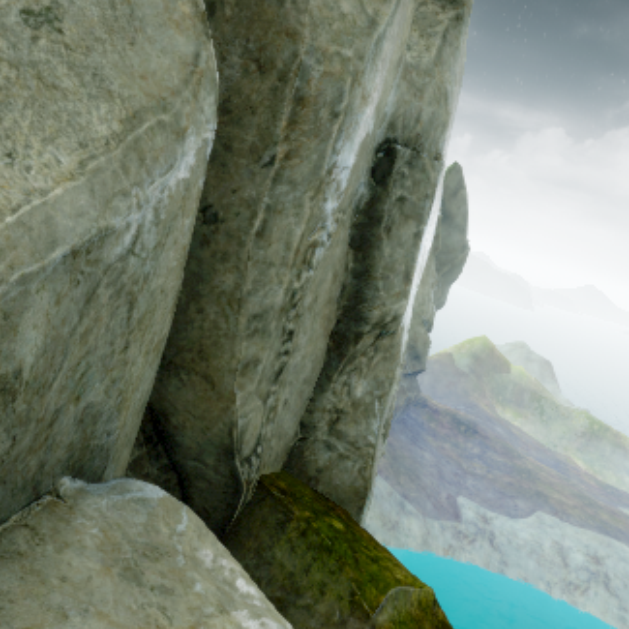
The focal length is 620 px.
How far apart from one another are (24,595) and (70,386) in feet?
3.94

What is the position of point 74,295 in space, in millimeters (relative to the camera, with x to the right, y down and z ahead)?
(-1343, -109, 3274)

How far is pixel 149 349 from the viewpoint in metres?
4.95

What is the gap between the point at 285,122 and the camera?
5.92m

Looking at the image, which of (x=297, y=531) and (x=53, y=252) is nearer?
(x=53, y=252)

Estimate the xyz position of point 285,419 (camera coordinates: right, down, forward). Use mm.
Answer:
(-421, 1346, 8054)

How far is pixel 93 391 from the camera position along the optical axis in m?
3.98

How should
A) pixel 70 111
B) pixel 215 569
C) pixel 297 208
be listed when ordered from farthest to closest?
pixel 297 208, pixel 215 569, pixel 70 111

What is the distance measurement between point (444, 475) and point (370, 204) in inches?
1835

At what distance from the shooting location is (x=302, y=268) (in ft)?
22.2

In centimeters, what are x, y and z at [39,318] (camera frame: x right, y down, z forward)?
(-142, 2, 299)

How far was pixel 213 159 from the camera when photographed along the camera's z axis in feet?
19.9

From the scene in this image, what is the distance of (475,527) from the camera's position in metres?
48.6

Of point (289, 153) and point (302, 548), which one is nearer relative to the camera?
point (289, 153)

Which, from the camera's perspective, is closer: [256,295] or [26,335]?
[26,335]

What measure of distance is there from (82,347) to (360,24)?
4.23 metres

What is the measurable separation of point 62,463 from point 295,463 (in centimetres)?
509

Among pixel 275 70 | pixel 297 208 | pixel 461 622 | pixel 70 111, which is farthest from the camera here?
pixel 461 622

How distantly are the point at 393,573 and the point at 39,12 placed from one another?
6.77 meters

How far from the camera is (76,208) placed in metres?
3.14

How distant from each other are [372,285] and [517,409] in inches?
2858

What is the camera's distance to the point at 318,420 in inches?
346

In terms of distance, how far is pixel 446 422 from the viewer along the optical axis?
62.7 m
